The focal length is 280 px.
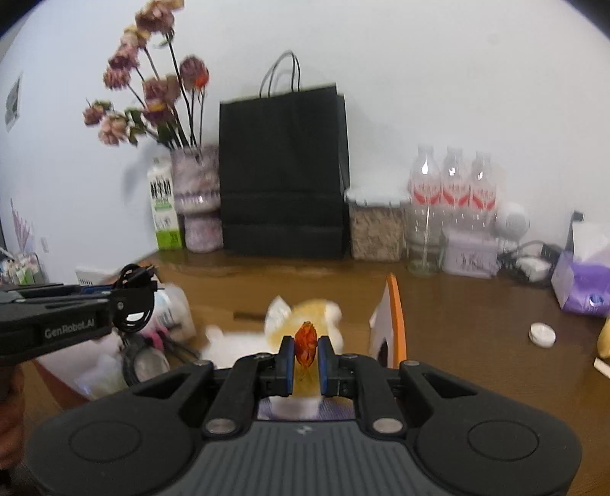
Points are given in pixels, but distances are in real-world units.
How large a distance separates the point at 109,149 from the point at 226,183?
590mm

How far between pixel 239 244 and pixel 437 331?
1.383 feet

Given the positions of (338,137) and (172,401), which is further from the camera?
(338,137)

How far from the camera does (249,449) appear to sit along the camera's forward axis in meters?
0.047

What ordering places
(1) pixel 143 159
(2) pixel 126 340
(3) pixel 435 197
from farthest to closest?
(1) pixel 143 159, (3) pixel 435 197, (2) pixel 126 340

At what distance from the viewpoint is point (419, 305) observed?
37.2cm

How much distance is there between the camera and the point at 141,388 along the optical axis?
67 millimetres

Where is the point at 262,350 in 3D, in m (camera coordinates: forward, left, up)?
(0.206, 0.032, -0.057)

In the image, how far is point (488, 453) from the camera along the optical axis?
0.039 meters

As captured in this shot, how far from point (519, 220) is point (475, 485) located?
592 millimetres

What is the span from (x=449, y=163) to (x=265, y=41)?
0.497 metres

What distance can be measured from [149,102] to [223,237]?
33.4 centimetres

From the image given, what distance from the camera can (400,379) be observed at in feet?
0.272

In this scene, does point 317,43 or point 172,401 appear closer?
point 172,401

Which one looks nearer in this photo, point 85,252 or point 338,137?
point 338,137

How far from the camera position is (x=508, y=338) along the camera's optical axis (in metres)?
0.281

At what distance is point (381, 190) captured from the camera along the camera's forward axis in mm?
550

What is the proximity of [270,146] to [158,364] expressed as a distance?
0.424 metres

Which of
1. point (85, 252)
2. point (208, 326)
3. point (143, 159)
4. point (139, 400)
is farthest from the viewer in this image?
point (85, 252)

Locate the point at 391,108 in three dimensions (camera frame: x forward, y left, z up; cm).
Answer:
(49.4, -17.7, 34.4)

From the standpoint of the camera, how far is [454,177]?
1.584ft

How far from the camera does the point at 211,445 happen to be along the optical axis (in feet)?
0.155

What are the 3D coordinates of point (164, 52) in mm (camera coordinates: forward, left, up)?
(544, 402, 636)
